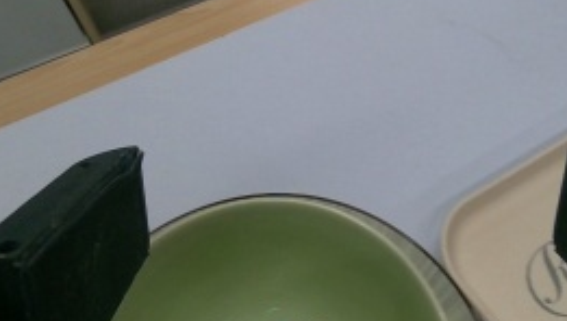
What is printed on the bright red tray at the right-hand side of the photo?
The tray is beige rather than red, and it bears part of some dark script lettering.
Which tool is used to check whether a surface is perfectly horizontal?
A spirit level
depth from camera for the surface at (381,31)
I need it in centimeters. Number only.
34.6
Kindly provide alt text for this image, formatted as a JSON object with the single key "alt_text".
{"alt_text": "Close view of a green bowl on a pale tabletop, framed by dark gripper fingers, with a beige tray at the right."}
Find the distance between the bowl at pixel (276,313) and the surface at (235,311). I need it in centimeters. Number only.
1.8
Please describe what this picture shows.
The picture shows a green bowl between two dark gripper fingers on a pale surface with a wood-coloured edge, with part of a beige tray bearing dark script lettering on the right.
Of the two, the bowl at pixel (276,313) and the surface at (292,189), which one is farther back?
surface at (292,189)
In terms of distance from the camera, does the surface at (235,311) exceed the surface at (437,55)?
nope
